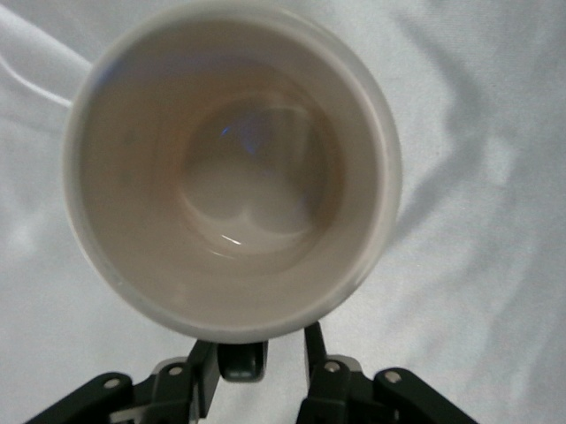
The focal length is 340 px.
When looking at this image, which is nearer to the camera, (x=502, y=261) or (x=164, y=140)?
(x=164, y=140)

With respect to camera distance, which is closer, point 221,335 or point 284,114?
point 221,335

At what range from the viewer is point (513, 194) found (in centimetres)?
18.1

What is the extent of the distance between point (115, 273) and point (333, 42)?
13.3 cm

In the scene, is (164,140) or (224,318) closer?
(224,318)

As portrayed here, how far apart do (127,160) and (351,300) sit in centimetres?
13.3

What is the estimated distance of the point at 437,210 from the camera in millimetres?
182

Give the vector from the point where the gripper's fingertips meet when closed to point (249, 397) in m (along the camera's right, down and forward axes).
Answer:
(-0.010, 0.047, 0.032)

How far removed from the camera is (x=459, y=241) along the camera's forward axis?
0.184 meters

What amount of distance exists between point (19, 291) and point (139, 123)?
5.35 inches

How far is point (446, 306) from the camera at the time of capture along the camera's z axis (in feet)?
0.621

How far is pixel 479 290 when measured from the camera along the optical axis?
7.41 inches

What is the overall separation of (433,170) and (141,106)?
0.143 m

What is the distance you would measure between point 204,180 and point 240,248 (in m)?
0.037

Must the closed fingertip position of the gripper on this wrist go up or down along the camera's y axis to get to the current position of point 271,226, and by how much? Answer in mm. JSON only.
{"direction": "up", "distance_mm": 53}

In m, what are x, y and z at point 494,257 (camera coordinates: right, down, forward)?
(0.115, 0.024, 0.186)

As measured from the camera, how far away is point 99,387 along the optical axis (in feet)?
0.343

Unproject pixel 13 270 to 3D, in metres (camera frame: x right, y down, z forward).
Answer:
(-0.148, 0.031, 0.184)

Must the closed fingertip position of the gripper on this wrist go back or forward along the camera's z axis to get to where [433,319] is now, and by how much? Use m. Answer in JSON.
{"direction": "forward", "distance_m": 0.026}

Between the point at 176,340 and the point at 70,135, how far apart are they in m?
0.127

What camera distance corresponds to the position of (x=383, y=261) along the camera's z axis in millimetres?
185

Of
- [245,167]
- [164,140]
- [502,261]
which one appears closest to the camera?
[164,140]

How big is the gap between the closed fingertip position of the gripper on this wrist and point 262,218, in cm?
5.7

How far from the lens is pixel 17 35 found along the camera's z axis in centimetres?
16.8

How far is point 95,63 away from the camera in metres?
0.169

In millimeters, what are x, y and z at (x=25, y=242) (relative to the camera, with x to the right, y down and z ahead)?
(-140, 16, 182)

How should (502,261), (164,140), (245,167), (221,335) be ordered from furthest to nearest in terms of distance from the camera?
(502,261) > (245,167) > (164,140) > (221,335)
